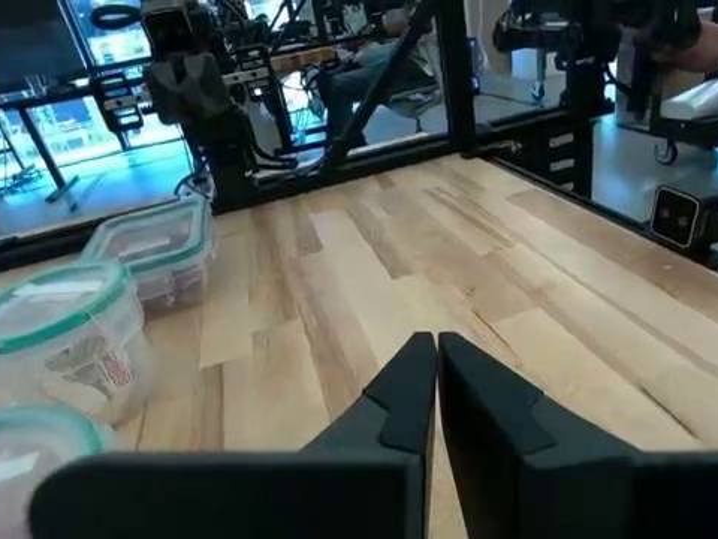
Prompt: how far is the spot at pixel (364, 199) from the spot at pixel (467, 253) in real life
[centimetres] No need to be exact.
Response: approximately 25 centimetres

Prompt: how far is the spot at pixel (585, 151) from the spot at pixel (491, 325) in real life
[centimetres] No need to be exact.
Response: approximately 58 centimetres

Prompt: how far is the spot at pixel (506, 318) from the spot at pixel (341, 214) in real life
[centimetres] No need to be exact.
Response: approximately 34 centimetres

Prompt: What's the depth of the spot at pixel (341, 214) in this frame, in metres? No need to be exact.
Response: approximately 0.66 metres

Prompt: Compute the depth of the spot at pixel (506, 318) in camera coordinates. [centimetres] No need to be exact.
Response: approximately 37 centimetres

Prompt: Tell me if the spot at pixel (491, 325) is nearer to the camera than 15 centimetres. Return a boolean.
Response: false

